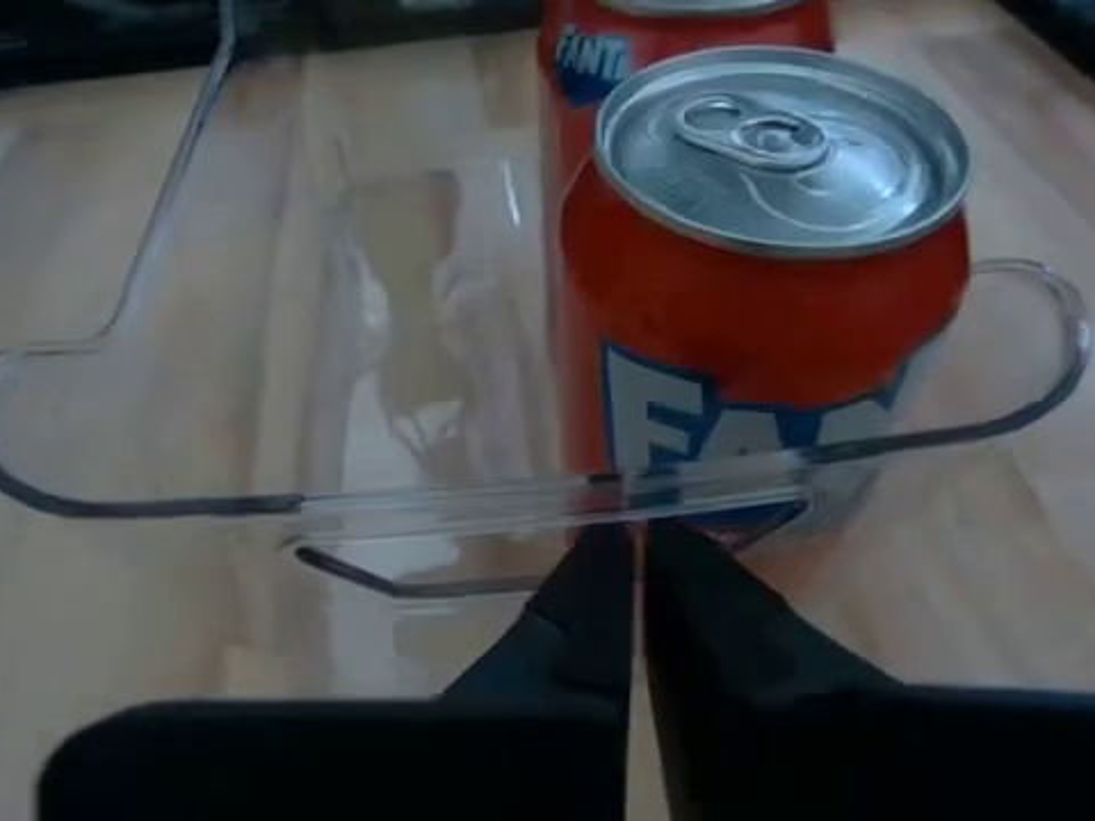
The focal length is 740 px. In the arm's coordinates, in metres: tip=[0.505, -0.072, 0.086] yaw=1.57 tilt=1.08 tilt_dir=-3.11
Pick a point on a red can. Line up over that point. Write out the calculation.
Red can: at (763, 238)
Going straight down, the gripper lands at: (607, 739)
Offset right in the picture ≈ 0.022 m
Offset up in the picture ≈ 0.031 m
Picture right, in the arm's axes = (cos(yaw), sin(yaw)) = (cos(1.57), sin(1.57)) = (0.001, 1.000)
Picture up, in the arm's axes = (-sin(yaw), cos(yaw)) = (-1.000, 0.001)
Move = offset right × picture right + offset up × picture up = 0.022 × (0.001, 1.000) + 0.031 × (-1.000, 0.001) = (-0.031, 0.022) m
Goal = tip + move = (0.505, -0.072) + (-0.031, 0.022) = (0.474, -0.050) m
Distance to move = √((-0.031)² + 0.022²) = 0.038 m
Lined up to begin with (within 0.02 m)? 0.038 ≥ 0.02, so no
